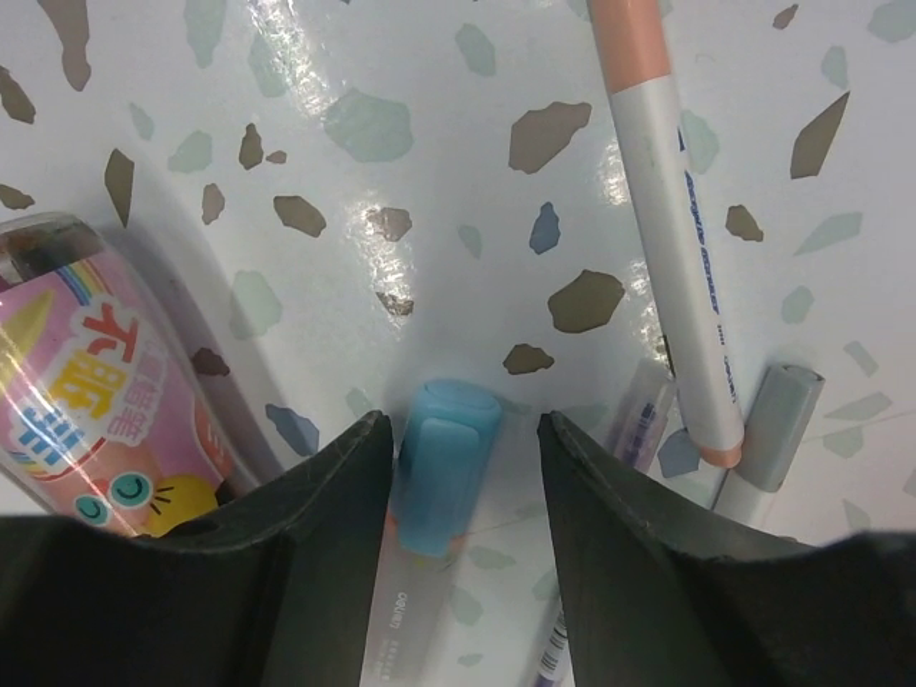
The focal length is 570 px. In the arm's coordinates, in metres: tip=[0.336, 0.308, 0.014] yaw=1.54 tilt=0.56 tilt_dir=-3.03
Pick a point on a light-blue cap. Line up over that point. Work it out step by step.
Light-blue cap: pixel (445, 464)
Going straight down, the gripper lands at: (464, 419)
Error right in the image ≈ -0.003 m
Error up in the image ≈ -0.006 m
Image right, in the arm's axes = (cos(yaw), sin(yaw)) = (cos(1.54), sin(1.54)) = (0.031, 1.000)
Image up, in the arm's axes = (-sin(yaw), cos(yaw)) = (-1.000, 0.031)
Move = error right × image right + error up × image up = -0.003 × (0.031, 1.000) + (-0.006) × (-1.000, 0.031) = (0.006, -0.003) m
Goal = tip + move = (0.336, 0.308) + (0.006, -0.003) = (0.342, 0.305) m
Length of the move = √(0.006² + (-0.003)²) = 0.007 m
Lined up to begin with (within 0.02 m)? 0.007 < 0.02, so yes
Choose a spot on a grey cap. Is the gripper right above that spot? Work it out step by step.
Grey cap: pixel (780, 421)
Going straight down, the gripper lands at: (464, 419)
Error right in the image ≈ 0.079 m
Error up in the image ≈ 0.005 m
Image right, in the arm's axes = (cos(yaw), sin(yaw)) = (cos(1.54), sin(1.54)) = (0.031, 1.000)
Image up, in the arm's axes = (-sin(yaw), cos(yaw)) = (-1.000, 0.031)
Move = error right × image right + error up × image up = 0.079 × (0.031, 1.000) + 0.005 × (-1.000, 0.031) = (-0.003, 0.079) m
Goal = tip + move = (0.336, 0.308) + (-0.003, 0.079) = (0.333, 0.387) m
Length of the move = √((-0.003)² + 0.079²) = 0.079 m
Lined up (within 0.02 m)? 0.079 ≥ 0.02, so no
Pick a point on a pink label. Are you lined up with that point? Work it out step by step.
Pink label: pixel (86, 388)
Going straight down, the gripper lands at: (464, 419)
Error right in the image ≈ -0.077 m
Error up in the image ≈ 0.020 m
Image right, in the arm's axes = (cos(yaw), sin(yaw)) = (cos(1.54), sin(1.54)) = (0.031, 1.000)
Image up, in the arm's axes = (-sin(yaw), cos(yaw)) = (-1.000, 0.031)
Move = error right × image right + error up × image up = -0.077 × (0.031, 1.000) + 0.020 × (-1.000, 0.031) = (-0.022, -0.076) m
Goal = tip + move = (0.336, 0.308) + (-0.022, -0.076) = (0.314, 0.232) m
Length of the move = √((-0.022)² + (-0.076)²) = 0.079 m
Lined up (within 0.02 m)? 0.079 ≥ 0.02, so no
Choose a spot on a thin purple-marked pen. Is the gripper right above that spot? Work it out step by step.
Thin purple-marked pen: pixel (633, 424)
Going straight down, the gripper lands at: (464, 419)
Error right in the image ≈ 0.045 m
Error up in the image ≈ -0.001 m
Image right, in the arm's axes = (cos(yaw), sin(yaw)) = (cos(1.54), sin(1.54)) = (0.031, 1.000)
Image up, in the arm's axes = (-sin(yaw), cos(yaw)) = (-1.000, 0.031)
Move = error right × image right + error up × image up = 0.045 × (0.031, 1.000) + (-0.001) × (-1.000, 0.031) = (0.002, 0.045) m
Goal = tip + move = (0.336, 0.308) + (0.002, 0.045) = (0.338, 0.353) m
Length of the move = √(0.002² + 0.045²) = 0.045 m
Lined up (within 0.02 m)? 0.045 ≥ 0.02, so no
